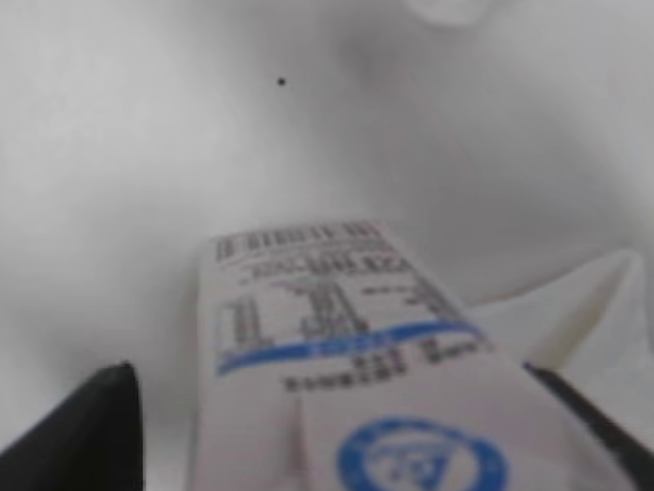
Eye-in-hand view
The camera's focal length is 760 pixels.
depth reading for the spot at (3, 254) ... 16 cm
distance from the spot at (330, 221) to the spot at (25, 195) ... 6 cm
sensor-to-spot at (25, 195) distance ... 15 cm
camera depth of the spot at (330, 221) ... 17 cm
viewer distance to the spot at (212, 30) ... 15 cm
